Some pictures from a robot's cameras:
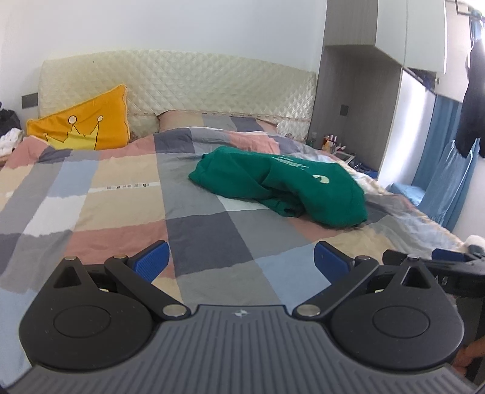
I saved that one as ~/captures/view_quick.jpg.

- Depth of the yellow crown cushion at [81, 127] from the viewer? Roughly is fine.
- ~89 centimetres.
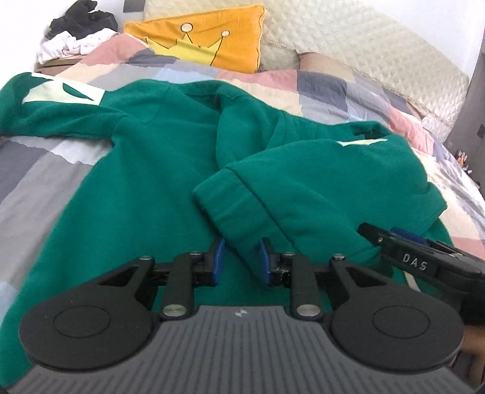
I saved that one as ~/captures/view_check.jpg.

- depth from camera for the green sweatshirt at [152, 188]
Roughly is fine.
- ~19 centimetres.
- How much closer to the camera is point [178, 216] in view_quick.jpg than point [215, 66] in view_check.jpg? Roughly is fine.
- 17 centimetres.
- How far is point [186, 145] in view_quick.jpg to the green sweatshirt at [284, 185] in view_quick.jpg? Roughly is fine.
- ~52 centimetres.
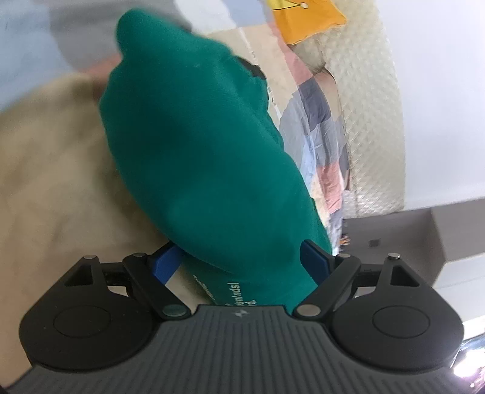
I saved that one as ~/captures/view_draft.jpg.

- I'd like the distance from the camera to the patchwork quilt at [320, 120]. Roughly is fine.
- ~81 centimetres.
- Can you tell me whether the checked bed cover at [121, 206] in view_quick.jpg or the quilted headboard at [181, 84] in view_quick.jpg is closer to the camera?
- The checked bed cover.
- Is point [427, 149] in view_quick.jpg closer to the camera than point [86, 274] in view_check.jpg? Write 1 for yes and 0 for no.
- 0
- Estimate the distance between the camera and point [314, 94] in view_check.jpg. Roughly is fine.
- ~63 centimetres.
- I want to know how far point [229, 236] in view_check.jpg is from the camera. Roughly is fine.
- ~17 centimetres.
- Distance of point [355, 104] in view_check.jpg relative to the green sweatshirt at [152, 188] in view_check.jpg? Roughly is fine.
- ~69 centimetres.
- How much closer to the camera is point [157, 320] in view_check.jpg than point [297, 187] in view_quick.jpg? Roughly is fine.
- 56 centimetres.
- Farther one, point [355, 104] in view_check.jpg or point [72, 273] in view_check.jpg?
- Point [355, 104] in view_check.jpg.
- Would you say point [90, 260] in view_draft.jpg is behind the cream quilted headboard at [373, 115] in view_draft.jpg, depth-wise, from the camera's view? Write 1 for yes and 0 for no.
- 0
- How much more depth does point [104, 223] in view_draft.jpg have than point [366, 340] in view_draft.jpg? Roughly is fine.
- ~9 centimetres.
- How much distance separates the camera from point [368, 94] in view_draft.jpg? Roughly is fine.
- ~99 centimetres.
